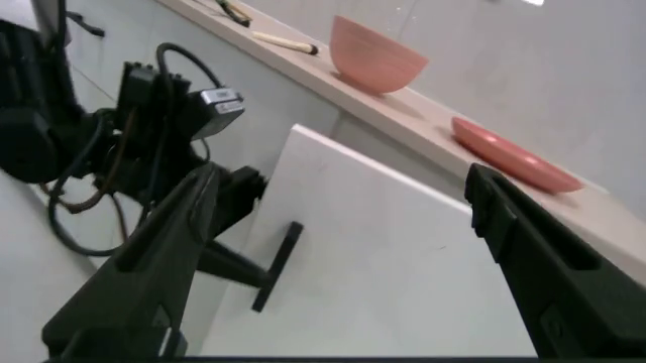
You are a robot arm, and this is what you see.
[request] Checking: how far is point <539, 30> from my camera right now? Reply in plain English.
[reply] Roughly 74.9 cm from the viewpoint.
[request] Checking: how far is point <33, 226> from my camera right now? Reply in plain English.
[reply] Roughly 97.4 cm from the viewpoint.
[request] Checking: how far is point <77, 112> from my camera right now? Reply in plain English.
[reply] Roughly 26.4 cm from the viewpoint.
